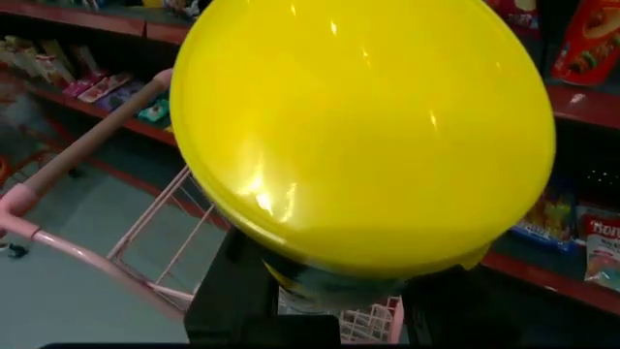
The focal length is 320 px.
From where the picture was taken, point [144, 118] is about 1.20 m away.
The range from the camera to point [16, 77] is 1.63 m.
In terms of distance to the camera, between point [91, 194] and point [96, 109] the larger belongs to point [91, 194].
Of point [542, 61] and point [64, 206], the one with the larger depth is point [64, 206].
